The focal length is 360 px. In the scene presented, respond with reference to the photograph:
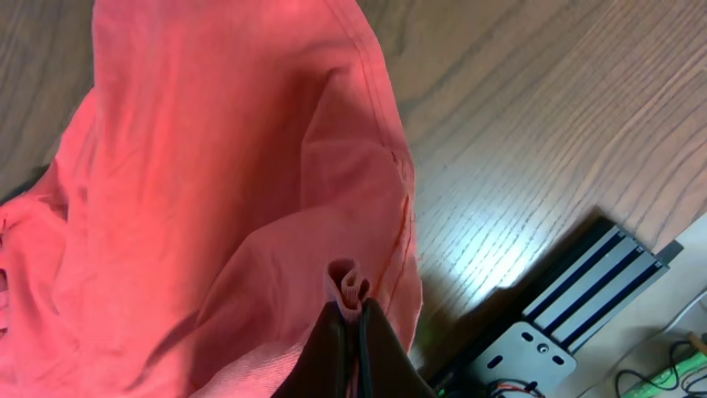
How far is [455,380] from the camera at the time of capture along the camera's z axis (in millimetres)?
316

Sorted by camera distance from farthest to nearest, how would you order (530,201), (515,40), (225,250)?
(225,250) → (530,201) → (515,40)

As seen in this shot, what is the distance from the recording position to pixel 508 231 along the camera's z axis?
0.303 m

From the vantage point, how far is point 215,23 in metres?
0.273

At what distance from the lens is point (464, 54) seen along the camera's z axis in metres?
0.270

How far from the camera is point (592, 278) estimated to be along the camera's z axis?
0.288 meters

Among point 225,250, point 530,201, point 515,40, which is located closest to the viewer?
point 515,40

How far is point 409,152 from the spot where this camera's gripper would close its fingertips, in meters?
0.198

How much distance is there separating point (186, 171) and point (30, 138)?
14.4 cm

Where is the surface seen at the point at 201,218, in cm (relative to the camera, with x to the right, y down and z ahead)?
(-13.4, 1.9, 32.2)

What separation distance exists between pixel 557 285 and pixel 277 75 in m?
0.284

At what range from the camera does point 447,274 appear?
1.045 ft

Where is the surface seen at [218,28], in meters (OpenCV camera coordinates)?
(-0.102, -0.130, 0.275)

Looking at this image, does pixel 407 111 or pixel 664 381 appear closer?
pixel 407 111

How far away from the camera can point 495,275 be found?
0.315m

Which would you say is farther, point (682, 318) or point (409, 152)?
point (682, 318)

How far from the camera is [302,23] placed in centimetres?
26.9

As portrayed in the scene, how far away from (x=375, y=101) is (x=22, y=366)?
1.456 ft

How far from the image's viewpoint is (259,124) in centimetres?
29.7

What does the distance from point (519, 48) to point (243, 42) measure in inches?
8.26

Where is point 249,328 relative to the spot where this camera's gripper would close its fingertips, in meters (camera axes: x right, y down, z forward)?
(-0.090, 0.082, 0.223)

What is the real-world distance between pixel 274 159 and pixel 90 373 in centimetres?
30.2

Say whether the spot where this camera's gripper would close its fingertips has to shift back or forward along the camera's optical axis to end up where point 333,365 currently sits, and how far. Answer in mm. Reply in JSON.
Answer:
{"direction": "back", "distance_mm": 33}

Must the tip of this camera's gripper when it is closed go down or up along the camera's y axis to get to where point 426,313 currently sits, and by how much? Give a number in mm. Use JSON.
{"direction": "down", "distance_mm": 72}

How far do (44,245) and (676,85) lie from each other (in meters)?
0.554

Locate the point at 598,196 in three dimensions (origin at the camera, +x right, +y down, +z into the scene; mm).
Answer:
(202, -1, 289)

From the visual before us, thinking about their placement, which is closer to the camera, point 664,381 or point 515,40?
point 515,40
